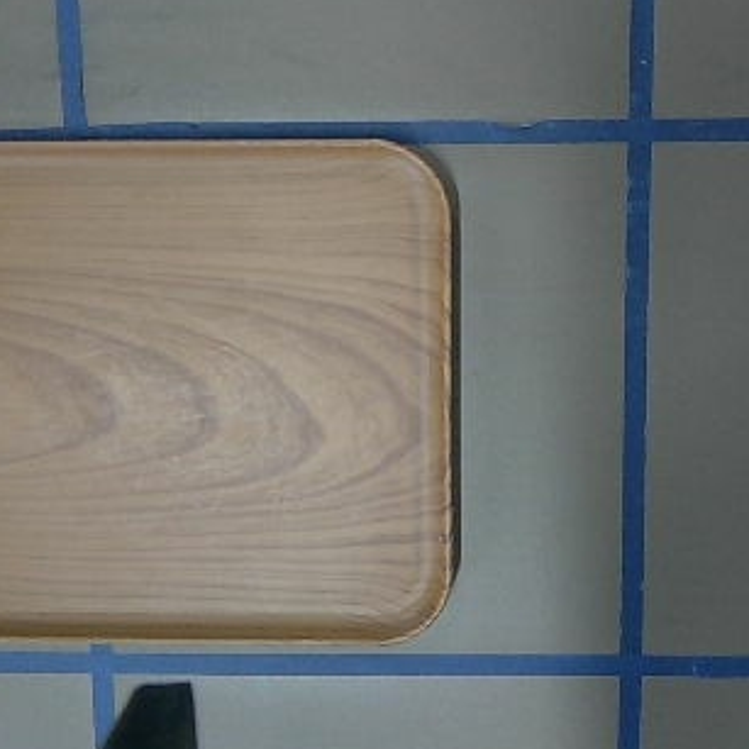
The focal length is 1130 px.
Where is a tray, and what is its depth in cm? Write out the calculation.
Pixel: (84, 389)
Endpoints: (96, 142), (96, 635)
Size in pixels = 635 - 142 = 493 px
Real size ~ 22.4 cm
Distance = focal length * real size / size in pixels = 1130 * 22.4 / 493 = 51.3 cm
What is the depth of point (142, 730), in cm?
13.3
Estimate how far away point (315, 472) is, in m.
0.506
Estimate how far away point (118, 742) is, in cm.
13.0
